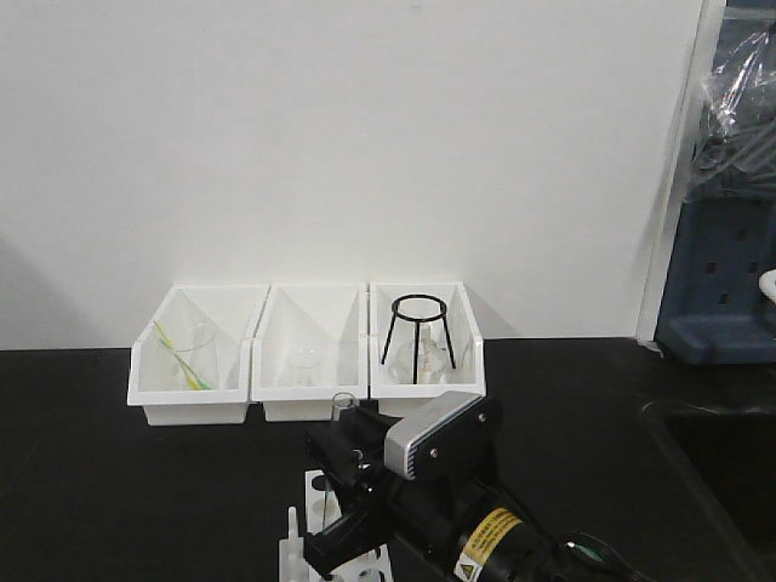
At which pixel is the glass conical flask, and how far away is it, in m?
(432, 365), 0.905 m
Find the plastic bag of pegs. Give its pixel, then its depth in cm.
(735, 141), 81.9 cm
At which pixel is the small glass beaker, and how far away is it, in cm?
(304, 364), 94.5 cm
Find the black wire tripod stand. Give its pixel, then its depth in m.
(441, 315), 0.988 m
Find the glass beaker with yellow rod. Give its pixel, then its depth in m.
(194, 346), 0.989 m
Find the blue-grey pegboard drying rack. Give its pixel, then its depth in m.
(713, 312), 0.994 m
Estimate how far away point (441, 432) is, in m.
0.337
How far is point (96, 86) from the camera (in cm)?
84.0
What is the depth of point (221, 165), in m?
0.894
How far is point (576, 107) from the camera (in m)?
0.883
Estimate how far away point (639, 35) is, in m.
0.840
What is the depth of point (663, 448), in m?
0.783
